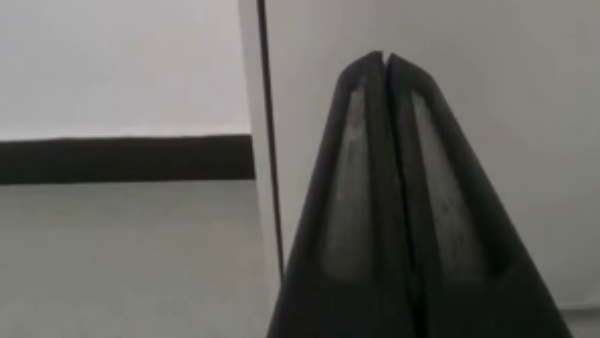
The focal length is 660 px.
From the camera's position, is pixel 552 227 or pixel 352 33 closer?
pixel 352 33

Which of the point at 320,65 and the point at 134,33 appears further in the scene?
the point at 134,33

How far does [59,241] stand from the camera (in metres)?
0.669

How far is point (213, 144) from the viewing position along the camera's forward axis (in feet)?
2.198

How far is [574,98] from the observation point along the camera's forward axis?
0.322m

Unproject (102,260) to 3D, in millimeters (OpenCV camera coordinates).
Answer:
(-190, 86, 656)

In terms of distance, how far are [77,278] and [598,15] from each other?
1.724ft

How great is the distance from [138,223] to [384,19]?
1.514ft

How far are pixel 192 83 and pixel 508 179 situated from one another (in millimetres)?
346

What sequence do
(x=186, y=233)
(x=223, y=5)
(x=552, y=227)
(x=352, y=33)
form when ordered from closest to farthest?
(x=352, y=33) < (x=552, y=227) < (x=223, y=5) < (x=186, y=233)

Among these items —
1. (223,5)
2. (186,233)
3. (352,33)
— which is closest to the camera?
(352,33)

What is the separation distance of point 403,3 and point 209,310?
16.59 inches

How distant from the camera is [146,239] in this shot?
667mm

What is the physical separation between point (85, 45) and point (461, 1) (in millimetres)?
408

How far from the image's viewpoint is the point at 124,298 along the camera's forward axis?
2.075 feet

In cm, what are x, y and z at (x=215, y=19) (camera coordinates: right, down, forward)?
(-7.3, -13.0, 56.7)

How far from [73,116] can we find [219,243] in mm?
188

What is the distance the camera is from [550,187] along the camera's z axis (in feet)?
1.229

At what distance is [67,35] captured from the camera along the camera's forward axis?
58.0 cm

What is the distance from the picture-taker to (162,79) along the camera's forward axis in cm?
61.7

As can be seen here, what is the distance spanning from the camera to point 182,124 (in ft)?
2.158

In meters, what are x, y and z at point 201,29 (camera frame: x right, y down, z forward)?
(-0.086, -0.122, 0.574)
